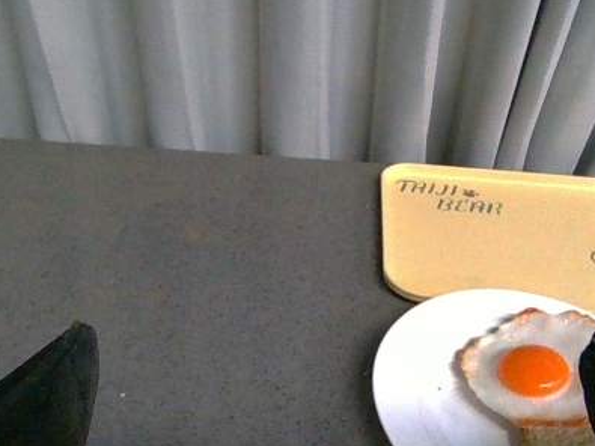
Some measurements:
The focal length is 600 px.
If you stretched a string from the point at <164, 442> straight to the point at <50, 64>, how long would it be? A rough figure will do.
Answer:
45 cm.
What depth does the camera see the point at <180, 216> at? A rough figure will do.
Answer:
60 cm.
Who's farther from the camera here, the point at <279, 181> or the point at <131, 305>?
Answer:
The point at <279, 181>.
